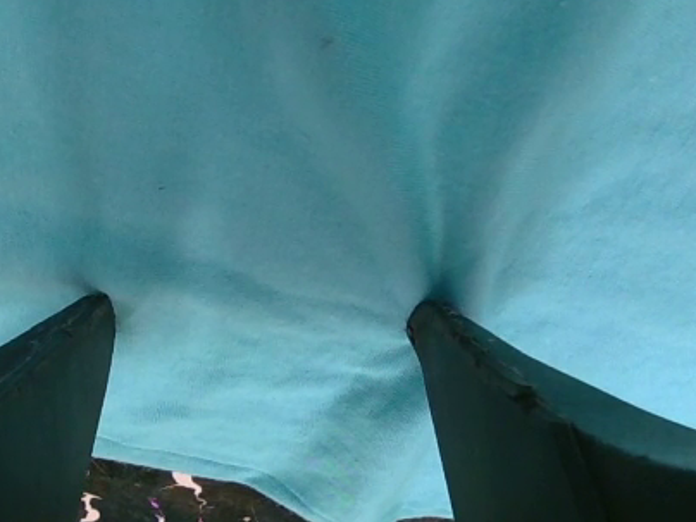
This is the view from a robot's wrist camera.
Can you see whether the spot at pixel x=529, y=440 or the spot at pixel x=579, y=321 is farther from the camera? the spot at pixel x=579, y=321
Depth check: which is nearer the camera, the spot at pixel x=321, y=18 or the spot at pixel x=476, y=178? the spot at pixel x=321, y=18
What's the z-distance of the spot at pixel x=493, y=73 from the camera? 116 mm
